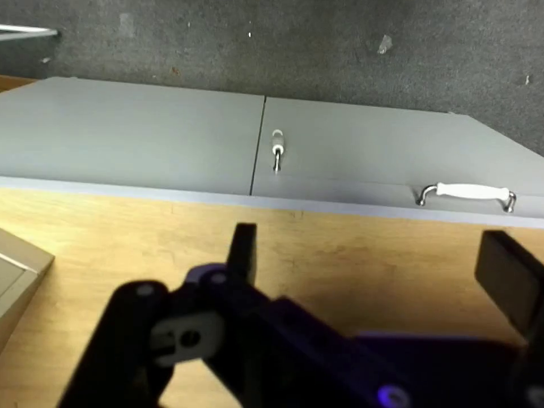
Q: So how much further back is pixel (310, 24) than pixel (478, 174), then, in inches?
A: Roughly 17.3 in
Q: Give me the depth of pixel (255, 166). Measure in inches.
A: Roughly 23.4 in
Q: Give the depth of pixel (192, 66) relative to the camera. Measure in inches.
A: Roughly 44.6 in
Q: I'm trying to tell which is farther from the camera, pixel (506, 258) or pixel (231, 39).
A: Pixel (231, 39)
